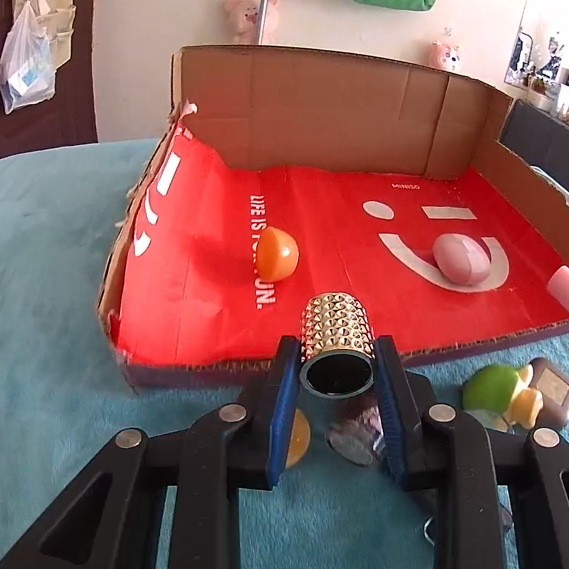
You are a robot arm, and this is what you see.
Question: Relative to the pink oval case located at (462, 259), which way is the orange half-sphere in the photo: right or left?
1) right
2) left
Answer: 2

Question: Horizontally in the photo, is the path from the brown compact to the orange half-sphere to the right or to the left?
1) left
2) right
Answer: 1

Question: quick one: does the brown compact move right or left to get to the cardboard box located at (337, 112)?
1) right
2) left
Answer: 2

